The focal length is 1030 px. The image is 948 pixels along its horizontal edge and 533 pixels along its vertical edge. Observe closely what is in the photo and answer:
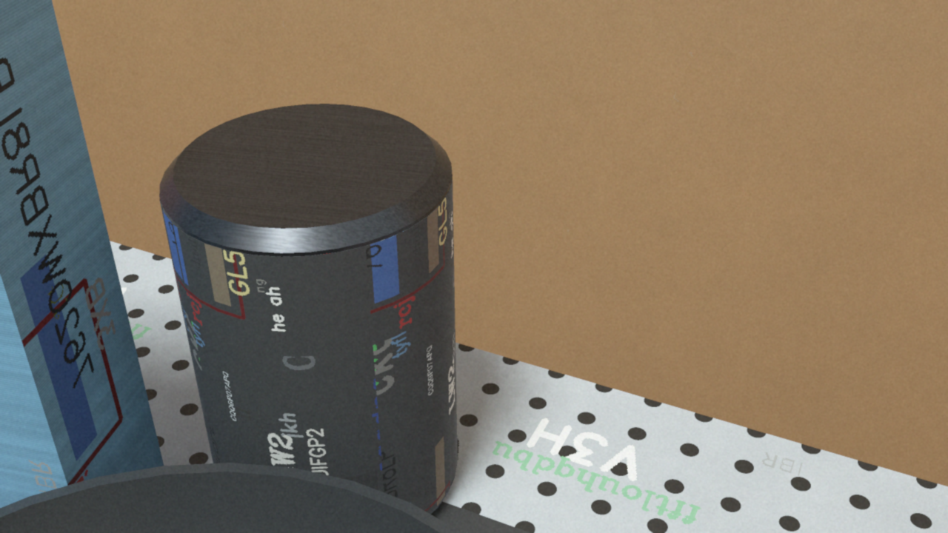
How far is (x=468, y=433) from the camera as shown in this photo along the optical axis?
0.336 m

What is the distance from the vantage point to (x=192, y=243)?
0.793 feet

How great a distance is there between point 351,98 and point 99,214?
1.224ft

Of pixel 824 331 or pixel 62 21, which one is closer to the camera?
pixel 824 331

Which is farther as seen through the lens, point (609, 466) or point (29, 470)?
point (609, 466)

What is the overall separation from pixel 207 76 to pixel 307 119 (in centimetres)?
39.7

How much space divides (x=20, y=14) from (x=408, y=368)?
122 millimetres

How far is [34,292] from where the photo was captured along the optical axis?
0.740 ft

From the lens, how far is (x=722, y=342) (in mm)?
584

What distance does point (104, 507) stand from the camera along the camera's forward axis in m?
0.247

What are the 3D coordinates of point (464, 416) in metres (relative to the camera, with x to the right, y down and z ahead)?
(-0.003, 0.050, 0.343)

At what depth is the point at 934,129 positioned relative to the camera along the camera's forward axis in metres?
0.471

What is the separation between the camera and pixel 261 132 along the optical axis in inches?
10.77

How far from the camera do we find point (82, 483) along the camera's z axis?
0.805ft

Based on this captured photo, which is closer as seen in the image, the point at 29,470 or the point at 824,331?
the point at 29,470

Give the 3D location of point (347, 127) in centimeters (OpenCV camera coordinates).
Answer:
(-3.4, -3.7, 27.6)

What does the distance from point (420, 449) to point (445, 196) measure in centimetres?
7.4

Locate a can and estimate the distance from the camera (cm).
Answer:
(321, 294), 24.0 cm
